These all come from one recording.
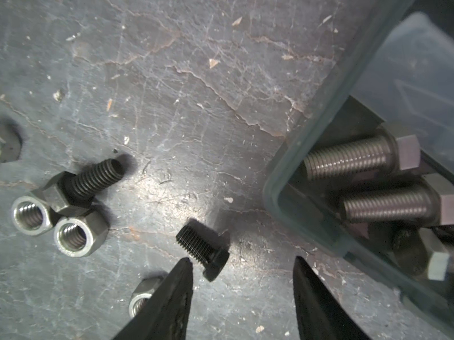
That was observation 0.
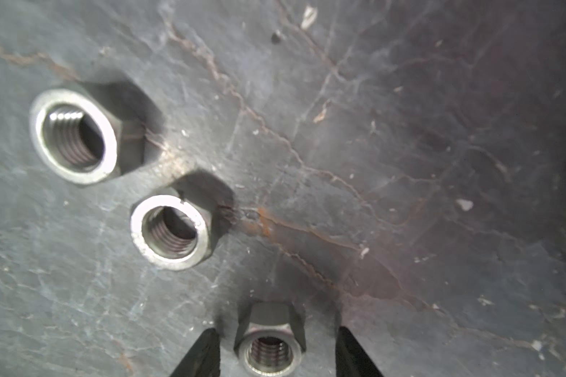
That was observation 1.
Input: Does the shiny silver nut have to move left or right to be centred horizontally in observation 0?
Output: Right.
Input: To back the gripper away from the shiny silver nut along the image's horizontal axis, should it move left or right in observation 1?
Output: Right.
